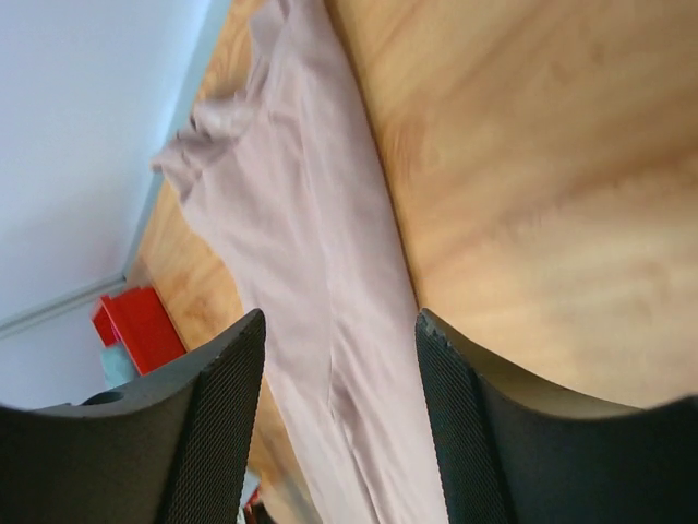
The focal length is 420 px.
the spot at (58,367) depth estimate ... 33.2 in
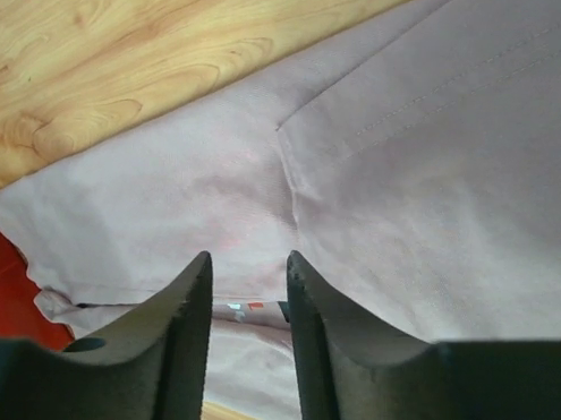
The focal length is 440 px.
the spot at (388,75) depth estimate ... 5.8 in
